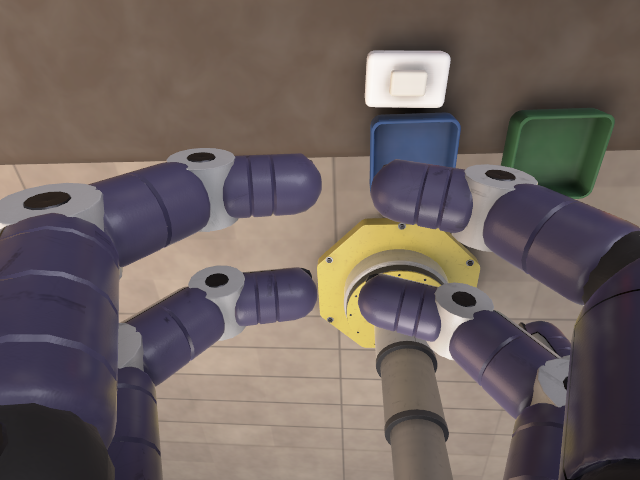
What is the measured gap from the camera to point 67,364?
6.5 centimetres

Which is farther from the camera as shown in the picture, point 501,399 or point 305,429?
point 305,429

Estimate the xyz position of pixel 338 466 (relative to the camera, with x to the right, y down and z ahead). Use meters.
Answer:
(0.099, 1.215, 2.078)

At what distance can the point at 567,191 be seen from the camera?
0.382 meters

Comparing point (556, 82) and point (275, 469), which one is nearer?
point (556, 82)

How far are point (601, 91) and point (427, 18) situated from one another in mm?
173

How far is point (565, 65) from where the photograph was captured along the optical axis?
34.2 cm

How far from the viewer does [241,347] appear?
166.9cm

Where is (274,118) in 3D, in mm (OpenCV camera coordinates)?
(-45, -121, 385)

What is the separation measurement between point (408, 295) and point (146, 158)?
358 millimetres

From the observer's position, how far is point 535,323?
23.8 cm

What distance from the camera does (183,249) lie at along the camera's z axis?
56.26 inches

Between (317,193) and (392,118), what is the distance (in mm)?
228

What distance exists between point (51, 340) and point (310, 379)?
1.780 metres

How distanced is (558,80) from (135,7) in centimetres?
38.4

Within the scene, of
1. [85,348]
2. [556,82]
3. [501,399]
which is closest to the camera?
[85,348]

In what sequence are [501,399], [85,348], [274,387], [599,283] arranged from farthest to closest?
1. [274,387]
2. [501,399]
3. [599,283]
4. [85,348]

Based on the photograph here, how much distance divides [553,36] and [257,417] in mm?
1965

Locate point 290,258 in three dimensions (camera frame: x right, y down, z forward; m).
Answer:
(-0.108, 0.068, 1.413)

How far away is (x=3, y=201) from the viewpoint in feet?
0.359

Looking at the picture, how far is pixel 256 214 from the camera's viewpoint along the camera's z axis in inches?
6.14

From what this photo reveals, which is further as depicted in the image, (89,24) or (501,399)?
(89,24)

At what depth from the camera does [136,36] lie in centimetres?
35.7
